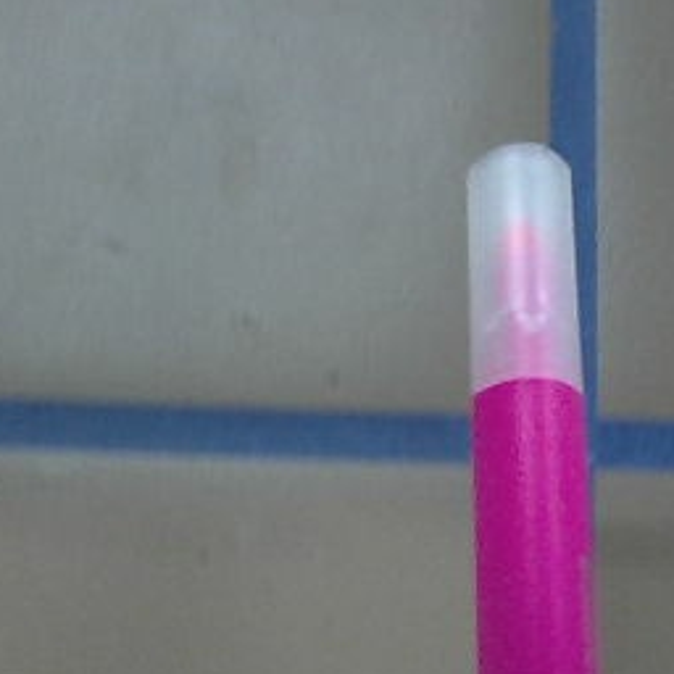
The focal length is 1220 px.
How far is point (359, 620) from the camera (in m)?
0.224
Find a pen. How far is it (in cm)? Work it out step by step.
Position in the image: (525, 301)
Opposite edges: (478, 566), (591, 561)
Apparent size = sqrt((591 - 478)^2 + (566 - 561)^2) = 113 px
Physical size: about 1.5 cm
Distance from the camera = focal length * physical size / apparent size = 1220 * 1.5 / 113 = 16.2 cm
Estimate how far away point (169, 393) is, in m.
0.237
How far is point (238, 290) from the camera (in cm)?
24.4
